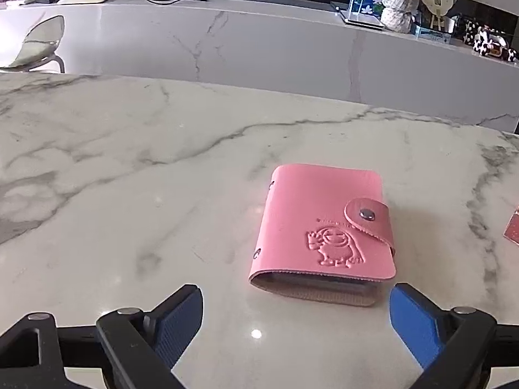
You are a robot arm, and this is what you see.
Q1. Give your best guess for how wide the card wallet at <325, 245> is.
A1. Roughly 7.5cm.

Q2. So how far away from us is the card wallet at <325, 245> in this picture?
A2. Depth: 21.8cm.

